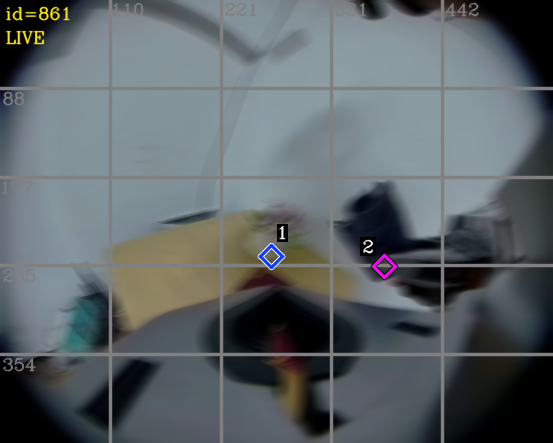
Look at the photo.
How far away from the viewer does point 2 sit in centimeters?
about 10.7 cm
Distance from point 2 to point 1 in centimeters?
about 32.8 cm
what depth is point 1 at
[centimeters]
about 40.3 cm
